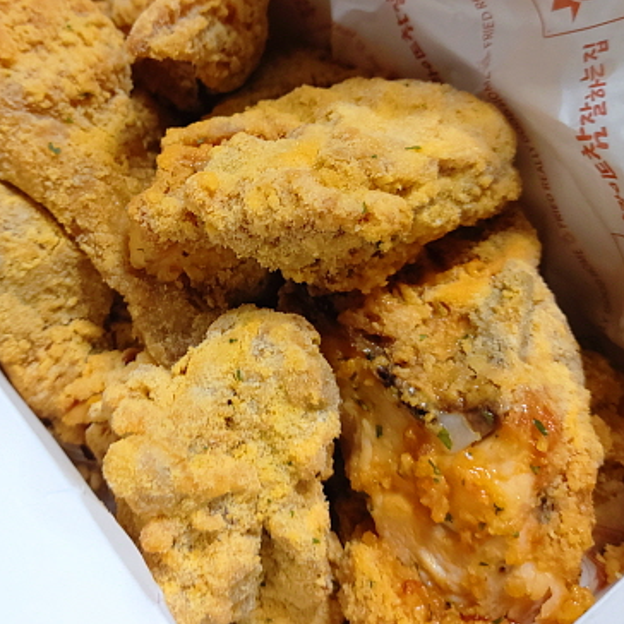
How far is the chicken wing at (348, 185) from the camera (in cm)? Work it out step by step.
Opposite edges: (139, 194), (520, 194)
Real size ≈ 9.6 cm
Size in pixels = 520 − 139 = 381 px
Focal length ≈ 790 px
Depth = focal length × real size ÷ size in pixels = 790 × 9.6 ÷ 381 = 19.9 cm
